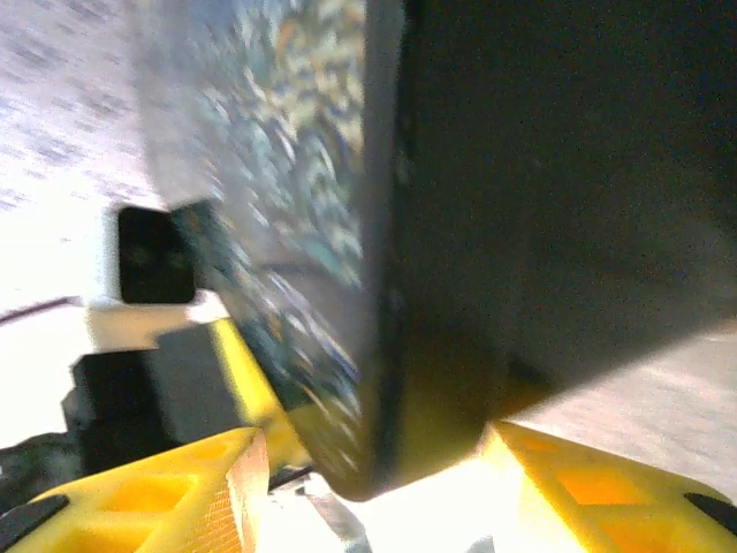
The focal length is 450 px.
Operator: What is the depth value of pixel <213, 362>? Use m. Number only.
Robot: 0.135
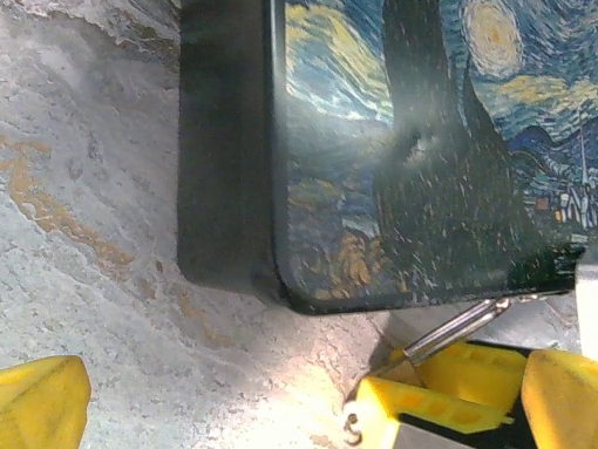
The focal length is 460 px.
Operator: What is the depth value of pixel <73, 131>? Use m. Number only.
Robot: 0.163
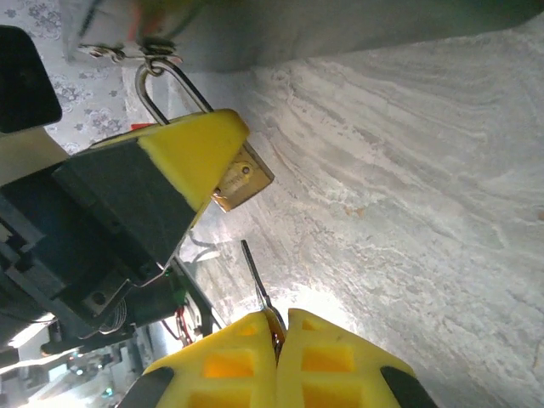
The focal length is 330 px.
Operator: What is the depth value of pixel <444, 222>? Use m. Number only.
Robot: 0.112
